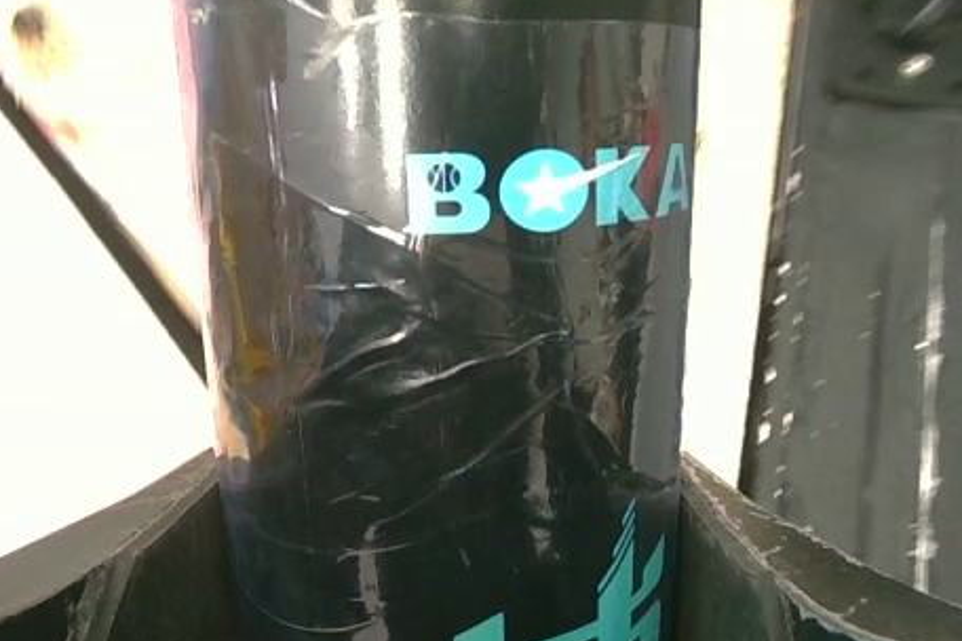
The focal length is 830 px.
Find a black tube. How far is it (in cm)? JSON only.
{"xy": [439, 7], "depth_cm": 7.4}
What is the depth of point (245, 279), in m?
0.09
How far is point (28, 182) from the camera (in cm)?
36.2
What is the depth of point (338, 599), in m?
0.09
